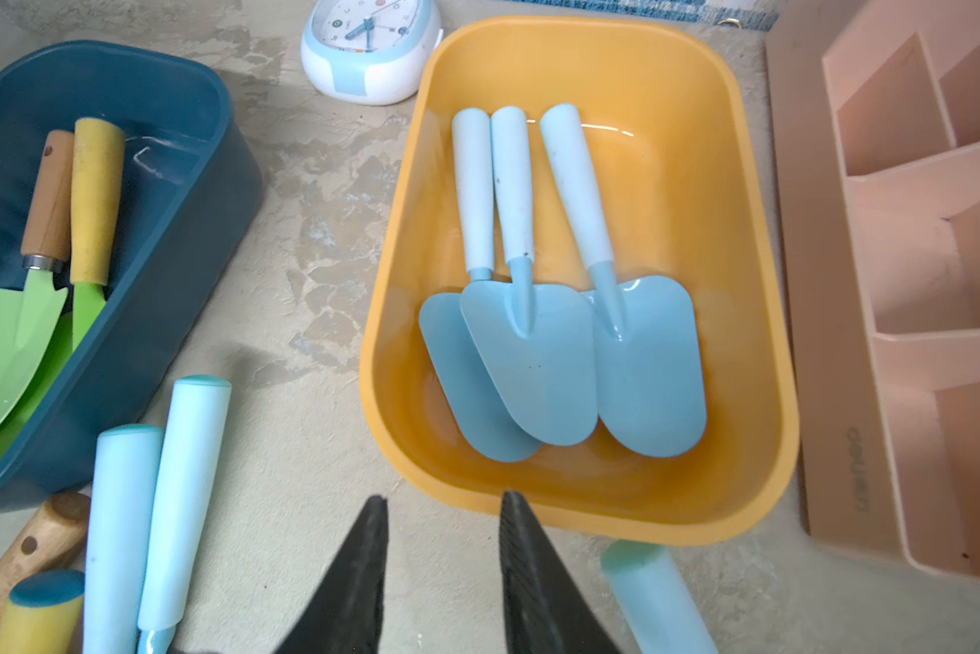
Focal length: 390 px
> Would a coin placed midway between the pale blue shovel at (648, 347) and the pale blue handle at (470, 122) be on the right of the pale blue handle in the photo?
Yes.
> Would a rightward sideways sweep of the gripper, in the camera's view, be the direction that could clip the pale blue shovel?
Yes.
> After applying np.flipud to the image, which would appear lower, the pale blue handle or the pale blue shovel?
The pale blue handle.
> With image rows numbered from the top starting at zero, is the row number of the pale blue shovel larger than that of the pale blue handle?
Yes.
